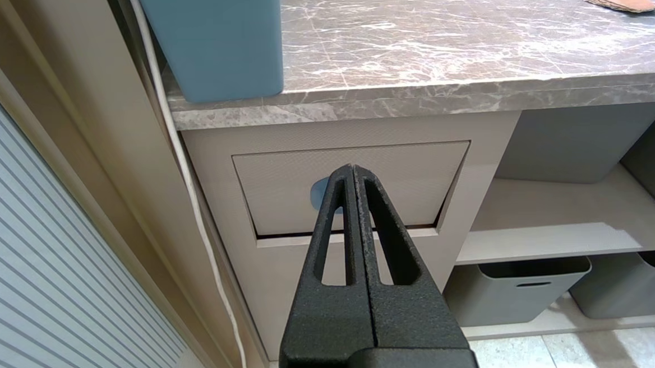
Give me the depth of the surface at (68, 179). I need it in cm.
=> 34.1 cm
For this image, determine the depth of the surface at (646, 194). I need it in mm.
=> 814 mm
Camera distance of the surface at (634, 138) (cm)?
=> 72.6 cm
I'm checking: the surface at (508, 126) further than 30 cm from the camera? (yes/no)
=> yes
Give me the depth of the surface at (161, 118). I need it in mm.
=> 351 mm
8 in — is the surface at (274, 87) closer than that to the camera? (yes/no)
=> no
